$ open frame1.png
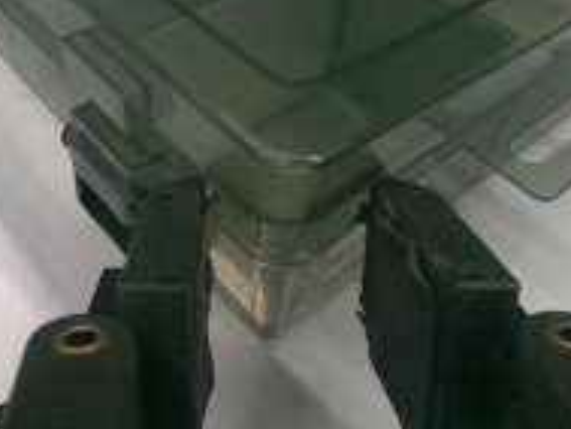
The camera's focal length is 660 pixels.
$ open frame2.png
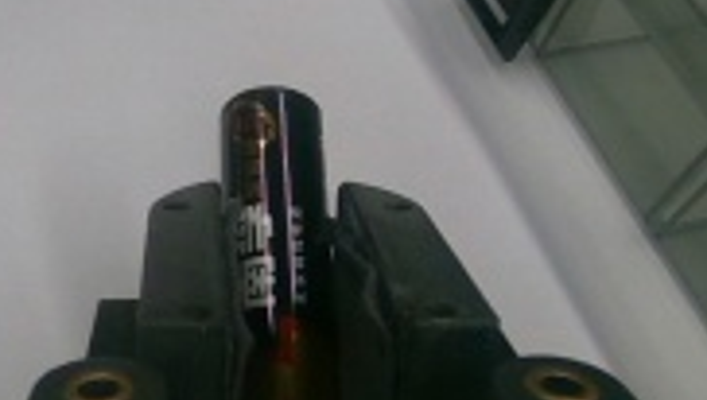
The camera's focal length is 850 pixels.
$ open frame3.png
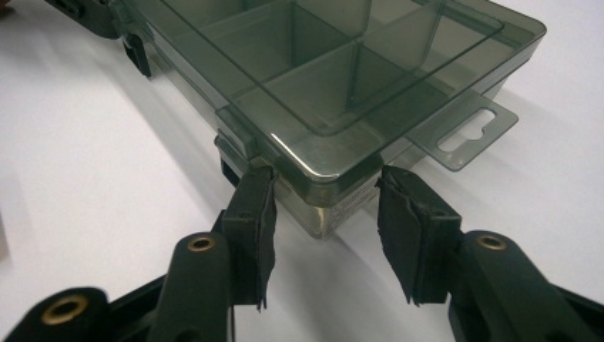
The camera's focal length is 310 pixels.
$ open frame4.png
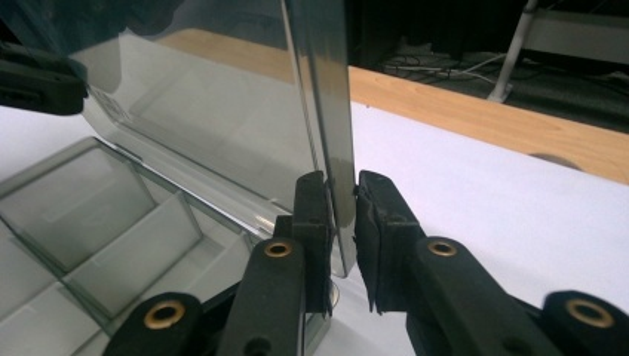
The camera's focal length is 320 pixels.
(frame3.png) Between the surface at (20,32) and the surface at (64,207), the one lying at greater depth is the surface at (20,32).
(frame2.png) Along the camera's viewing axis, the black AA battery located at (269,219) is 0.10m out.
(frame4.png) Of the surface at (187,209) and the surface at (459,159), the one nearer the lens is the surface at (187,209).
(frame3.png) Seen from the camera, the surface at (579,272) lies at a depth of 0.12m.
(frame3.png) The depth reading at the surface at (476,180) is 0.15m.
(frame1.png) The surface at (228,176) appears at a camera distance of 0.09m.
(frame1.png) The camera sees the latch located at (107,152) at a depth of 0.10m.
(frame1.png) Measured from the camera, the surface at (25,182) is 0.15m away.
